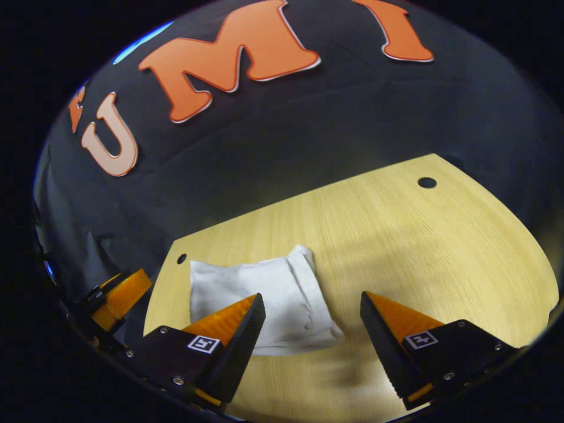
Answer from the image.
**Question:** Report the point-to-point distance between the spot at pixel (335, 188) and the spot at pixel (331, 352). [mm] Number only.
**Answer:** 507

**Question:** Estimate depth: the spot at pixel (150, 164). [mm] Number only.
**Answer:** 460

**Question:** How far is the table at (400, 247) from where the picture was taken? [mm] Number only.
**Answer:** 312

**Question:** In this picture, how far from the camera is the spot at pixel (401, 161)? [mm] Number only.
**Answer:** 521

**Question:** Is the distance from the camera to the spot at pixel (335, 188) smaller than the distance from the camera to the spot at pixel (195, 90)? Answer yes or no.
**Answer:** no

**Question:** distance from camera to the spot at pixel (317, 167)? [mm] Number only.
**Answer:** 541

